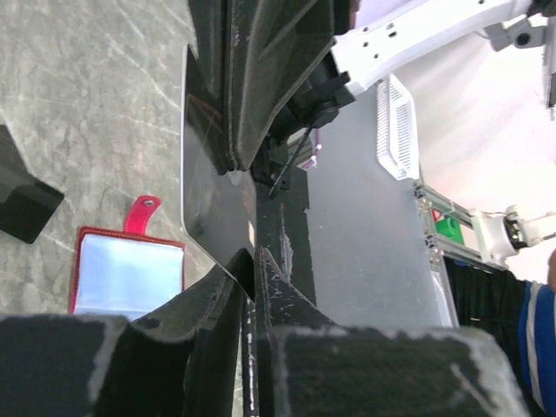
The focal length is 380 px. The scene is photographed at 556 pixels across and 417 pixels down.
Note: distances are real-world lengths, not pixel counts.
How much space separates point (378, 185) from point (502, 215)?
0.47 meters

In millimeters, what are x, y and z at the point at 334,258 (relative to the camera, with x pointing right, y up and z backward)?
(86, -76, -572)

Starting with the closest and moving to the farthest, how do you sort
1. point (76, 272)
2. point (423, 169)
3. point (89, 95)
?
point (76, 272) → point (89, 95) → point (423, 169)

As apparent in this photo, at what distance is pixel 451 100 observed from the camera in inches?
56.19

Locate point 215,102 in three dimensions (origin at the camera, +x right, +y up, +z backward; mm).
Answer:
(-20, 34, -120)

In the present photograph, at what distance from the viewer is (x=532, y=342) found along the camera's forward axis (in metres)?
0.90

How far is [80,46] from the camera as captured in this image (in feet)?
1.27

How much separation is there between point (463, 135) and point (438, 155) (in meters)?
0.19

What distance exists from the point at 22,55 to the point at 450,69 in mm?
1264

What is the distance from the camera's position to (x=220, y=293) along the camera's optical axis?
0.10 metres

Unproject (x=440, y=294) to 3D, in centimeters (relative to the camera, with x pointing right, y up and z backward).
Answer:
(33.7, -17.8, -78.9)

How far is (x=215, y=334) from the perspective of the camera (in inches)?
2.87

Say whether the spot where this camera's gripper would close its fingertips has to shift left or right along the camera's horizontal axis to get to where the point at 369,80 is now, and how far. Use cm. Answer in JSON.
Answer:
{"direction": "right", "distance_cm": 11.7}

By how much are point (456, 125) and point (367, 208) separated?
1.14 meters

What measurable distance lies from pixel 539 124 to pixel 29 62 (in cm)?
190.0

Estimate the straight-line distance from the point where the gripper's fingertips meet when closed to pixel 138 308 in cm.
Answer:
22.6

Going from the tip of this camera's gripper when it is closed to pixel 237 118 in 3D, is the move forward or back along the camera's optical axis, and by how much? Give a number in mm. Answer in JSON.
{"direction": "back", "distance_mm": 28}

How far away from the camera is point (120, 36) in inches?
16.84

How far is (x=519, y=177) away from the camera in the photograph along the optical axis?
7.150ft

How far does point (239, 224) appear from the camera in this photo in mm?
135

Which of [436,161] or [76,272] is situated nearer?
[76,272]

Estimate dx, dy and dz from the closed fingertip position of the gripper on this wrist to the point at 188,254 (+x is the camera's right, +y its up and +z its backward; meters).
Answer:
(-0.084, -0.030, -0.247)

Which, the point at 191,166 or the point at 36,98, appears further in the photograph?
the point at 36,98

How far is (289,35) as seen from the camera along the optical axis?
0.15m

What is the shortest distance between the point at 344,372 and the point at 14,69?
16.20 inches

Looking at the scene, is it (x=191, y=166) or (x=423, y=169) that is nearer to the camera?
(x=191, y=166)

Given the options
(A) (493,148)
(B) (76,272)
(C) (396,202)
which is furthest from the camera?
(A) (493,148)
